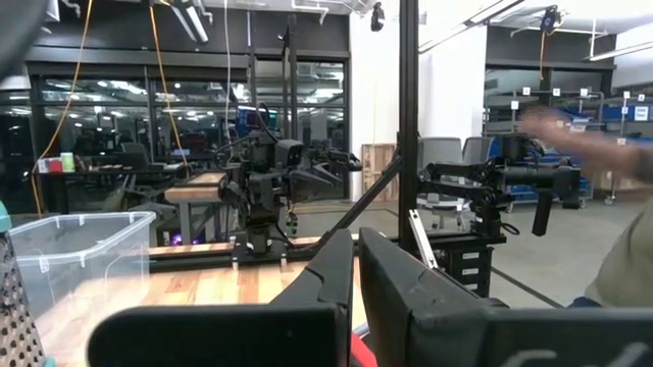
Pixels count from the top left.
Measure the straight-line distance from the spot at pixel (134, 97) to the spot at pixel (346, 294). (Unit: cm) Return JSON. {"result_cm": 530.8}
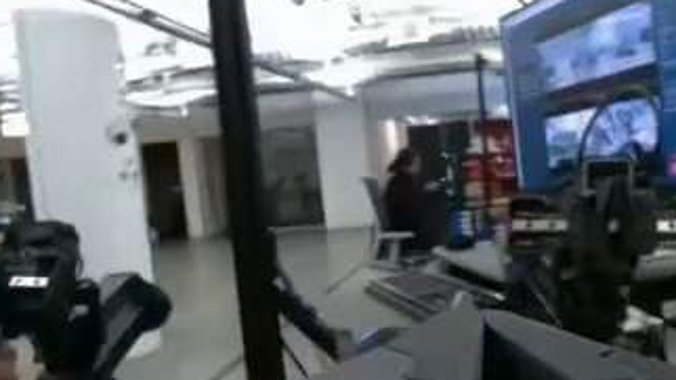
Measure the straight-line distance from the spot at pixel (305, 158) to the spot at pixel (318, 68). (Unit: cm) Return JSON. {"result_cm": 68.2}
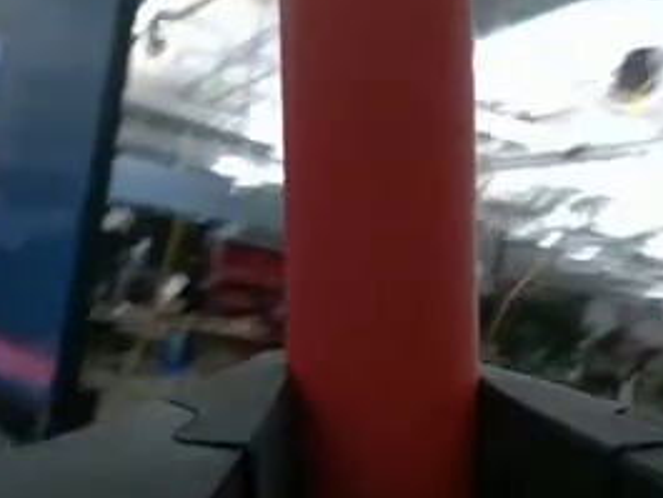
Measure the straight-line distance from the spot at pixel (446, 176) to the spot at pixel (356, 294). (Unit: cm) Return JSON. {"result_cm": 1.7}
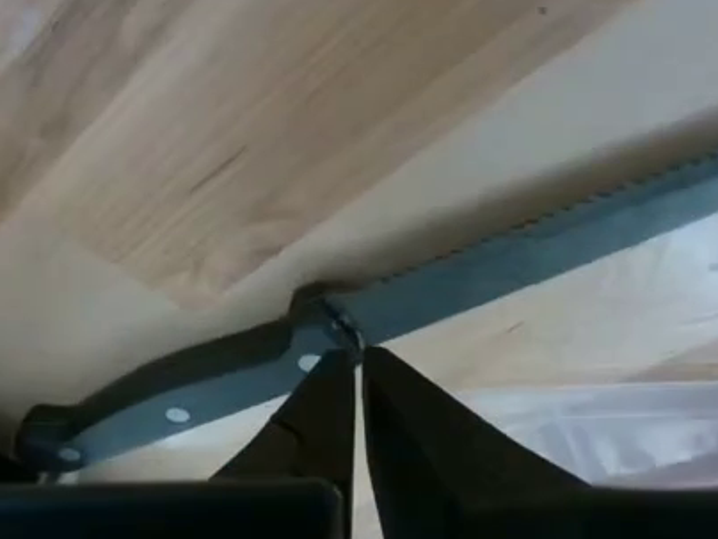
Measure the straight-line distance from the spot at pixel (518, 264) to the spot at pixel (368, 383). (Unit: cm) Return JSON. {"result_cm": 4.3}
